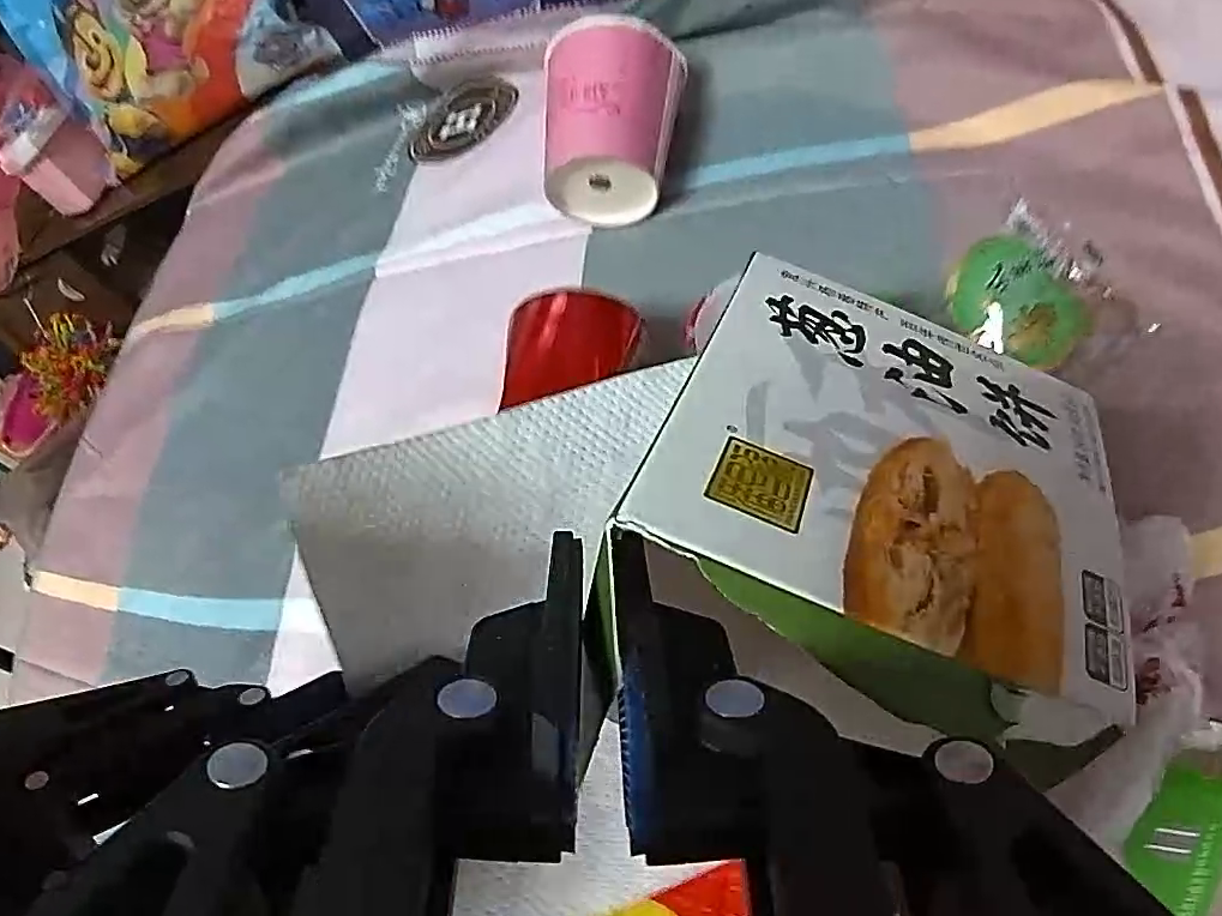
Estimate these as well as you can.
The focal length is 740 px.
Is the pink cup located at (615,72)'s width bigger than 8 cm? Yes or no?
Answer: No.
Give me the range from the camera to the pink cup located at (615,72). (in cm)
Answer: 31.9
